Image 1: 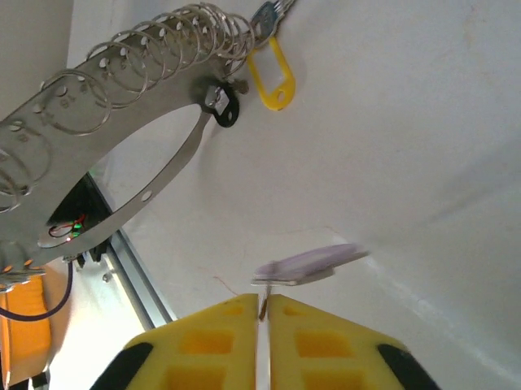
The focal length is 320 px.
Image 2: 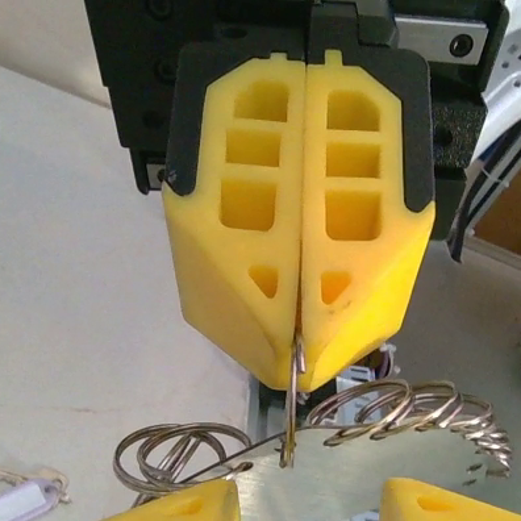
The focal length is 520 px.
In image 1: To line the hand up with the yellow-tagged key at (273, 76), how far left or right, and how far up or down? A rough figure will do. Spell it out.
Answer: one centimetre to the right, then five centimetres up
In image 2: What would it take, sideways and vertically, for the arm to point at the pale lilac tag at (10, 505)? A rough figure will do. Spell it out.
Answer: seventeen centimetres to the left, then sixteen centimetres down
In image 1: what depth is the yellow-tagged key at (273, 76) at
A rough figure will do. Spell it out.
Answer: eighteen centimetres
